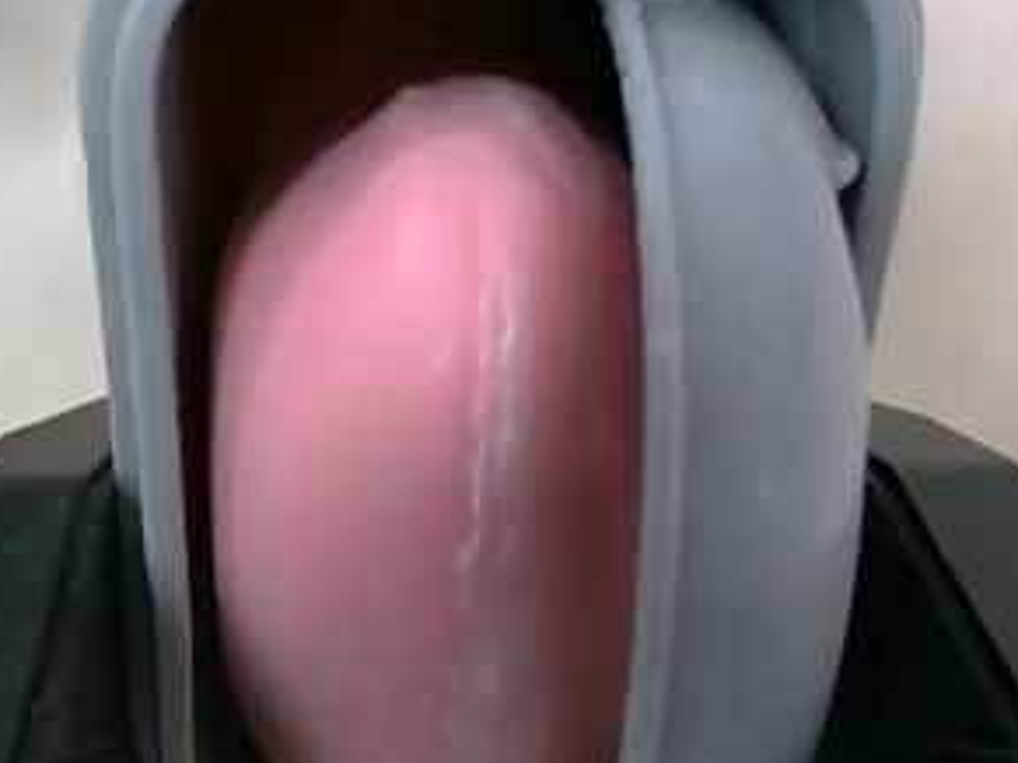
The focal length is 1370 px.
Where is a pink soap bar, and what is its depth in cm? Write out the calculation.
Pixel: (425, 418)
Endpoints: (215, 498), (638, 498)
Size in pixels = 638 − 215 = 423 px
True size ≈ 2.0 cm
Distance = focal length × true size / size in pixels = 1370 × 2.0 / 423 = 6.5 cm
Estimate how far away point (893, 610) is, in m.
0.068
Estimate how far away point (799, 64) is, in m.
0.067
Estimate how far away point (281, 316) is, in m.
0.064
